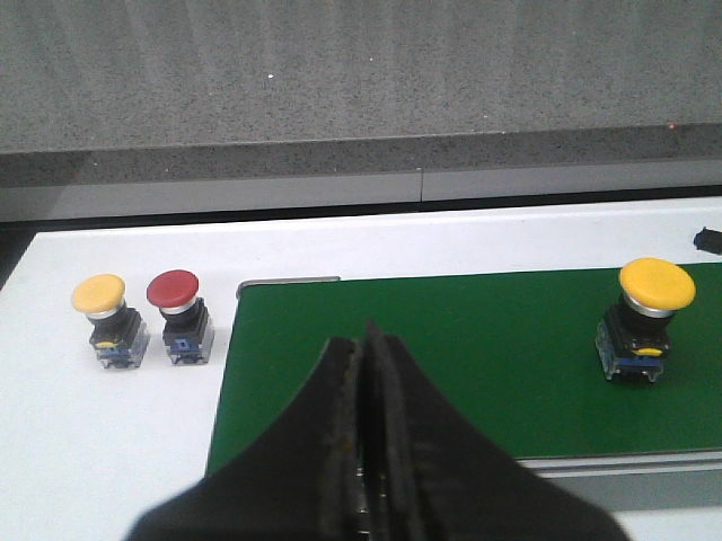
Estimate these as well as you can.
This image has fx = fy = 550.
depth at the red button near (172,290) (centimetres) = 41.6
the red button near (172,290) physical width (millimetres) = 38
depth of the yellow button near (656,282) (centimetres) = 32.8
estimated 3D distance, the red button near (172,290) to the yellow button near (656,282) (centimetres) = 32.8
